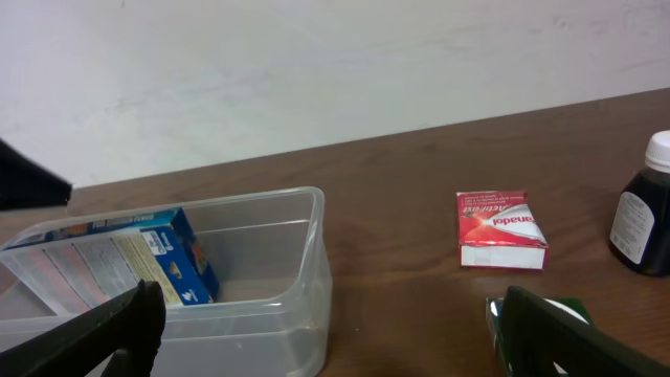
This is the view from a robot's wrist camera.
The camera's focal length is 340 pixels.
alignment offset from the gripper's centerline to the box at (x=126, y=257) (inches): 7.2 to the left; 4.2 down
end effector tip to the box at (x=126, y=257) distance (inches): 10.7
